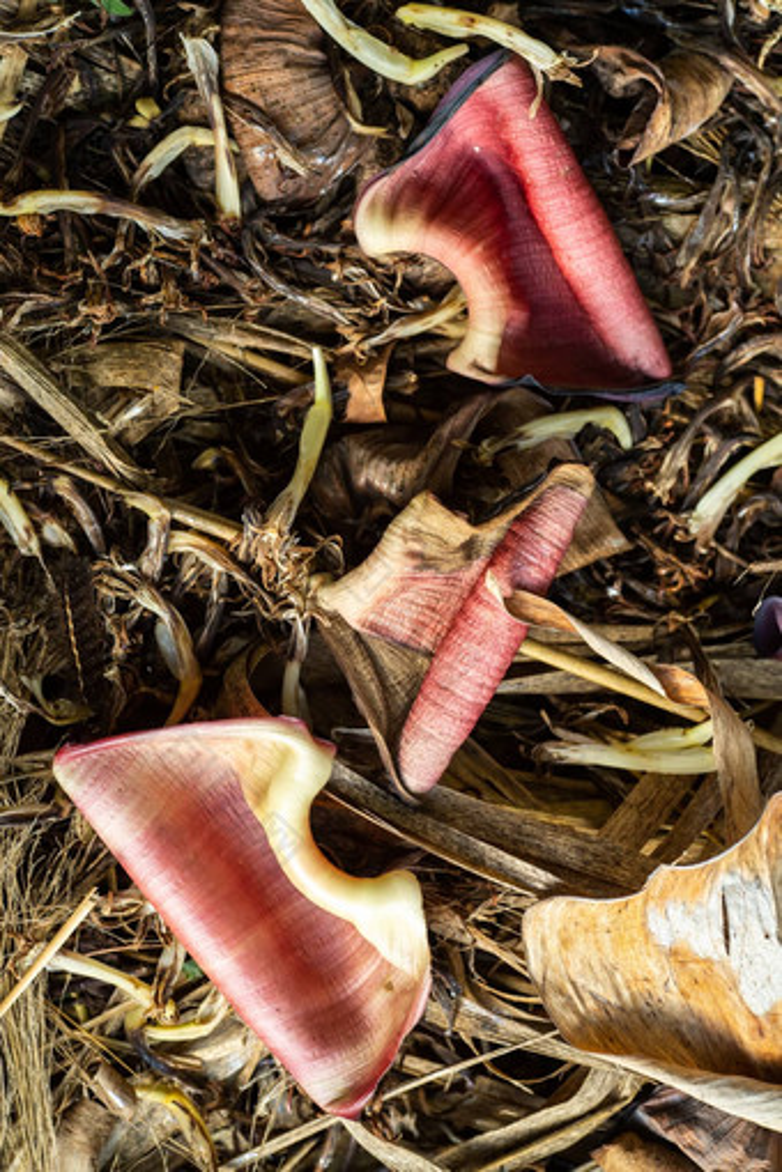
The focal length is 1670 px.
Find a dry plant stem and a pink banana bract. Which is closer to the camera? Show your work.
Dry plant stem: at (387, 1099), depth ≈ 70.4 cm
Pink banana bract: at (516, 240), depth ≈ 62.4 cm
Comparison: 62.4 < 70.4
Closer to the camera: pink banana bract
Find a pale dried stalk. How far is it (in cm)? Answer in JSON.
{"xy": [606, 679], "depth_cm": 64.9}
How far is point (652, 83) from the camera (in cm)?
62.3
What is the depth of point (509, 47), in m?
0.60
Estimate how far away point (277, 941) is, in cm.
62.3
